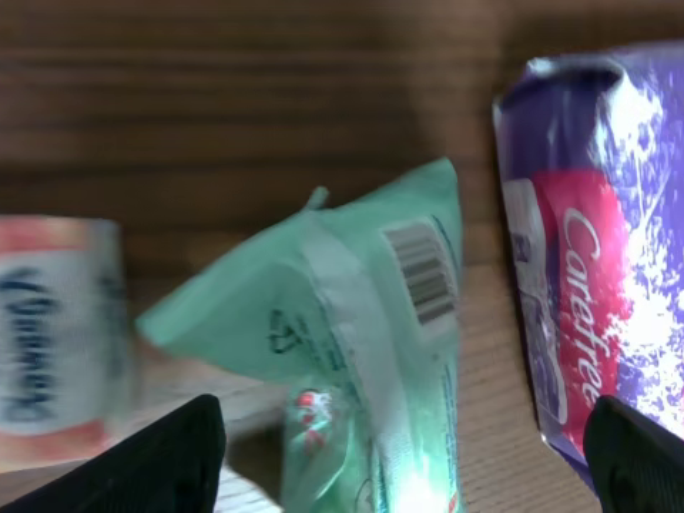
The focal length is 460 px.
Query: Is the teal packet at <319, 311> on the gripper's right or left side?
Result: Left
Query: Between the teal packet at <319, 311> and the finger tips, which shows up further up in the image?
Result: The teal packet at <319, 311>
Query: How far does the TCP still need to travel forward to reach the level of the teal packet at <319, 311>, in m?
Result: 0.011 metres
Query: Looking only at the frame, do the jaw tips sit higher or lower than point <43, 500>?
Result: Higher
